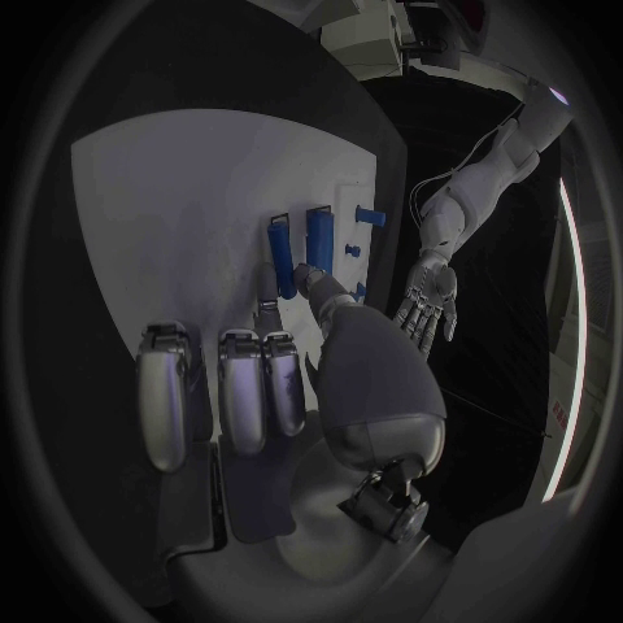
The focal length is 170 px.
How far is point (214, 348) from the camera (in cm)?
12.9
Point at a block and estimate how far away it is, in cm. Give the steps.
Position in the image: (319, 232)
Edge pixels: (306, 239), (334, 239)
Apparent size = 334 - 306 = 28 px
Real size: about 2.7 cm
Depth = focal length * real size / apparent size = 170 * 2.7 / 28 = 16.4 cm
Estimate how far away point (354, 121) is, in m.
0.201
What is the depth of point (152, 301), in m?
0.082
